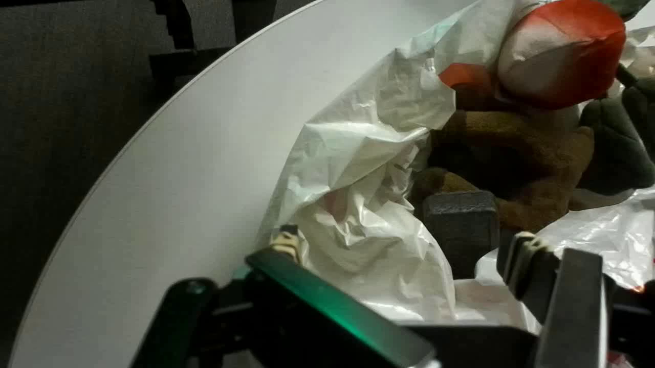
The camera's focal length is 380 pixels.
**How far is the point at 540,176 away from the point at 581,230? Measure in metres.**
Roughly 0.048 m.

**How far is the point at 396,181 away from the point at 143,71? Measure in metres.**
Roughly 1.329 m.

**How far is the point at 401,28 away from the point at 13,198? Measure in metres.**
Roughly 1.538 m.

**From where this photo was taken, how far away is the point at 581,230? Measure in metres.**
0.275 m, roughly.

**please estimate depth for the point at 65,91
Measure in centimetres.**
Estimated at 129.8 cm.

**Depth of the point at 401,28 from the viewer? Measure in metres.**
I'd estimate 0.300 m.

